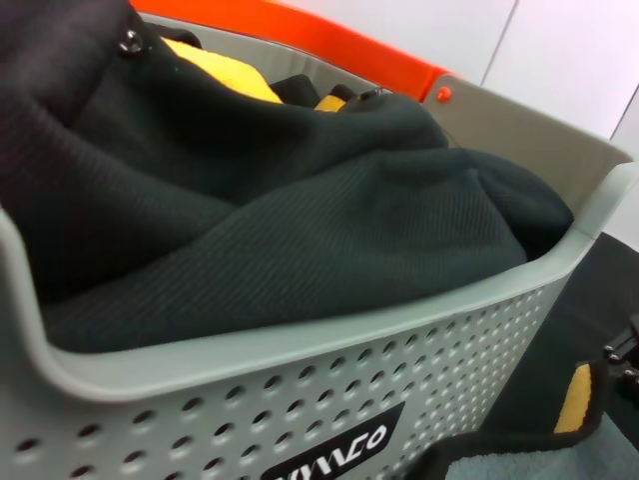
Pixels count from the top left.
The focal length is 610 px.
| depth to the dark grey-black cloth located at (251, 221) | 11.9 cm |
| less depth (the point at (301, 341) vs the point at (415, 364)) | the point at (301, 341) |
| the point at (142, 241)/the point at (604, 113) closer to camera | the point at (142, 241) |
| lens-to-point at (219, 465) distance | 13.7 cm |
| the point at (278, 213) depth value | 12.4 cm |
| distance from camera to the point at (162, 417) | 11.7 cm |
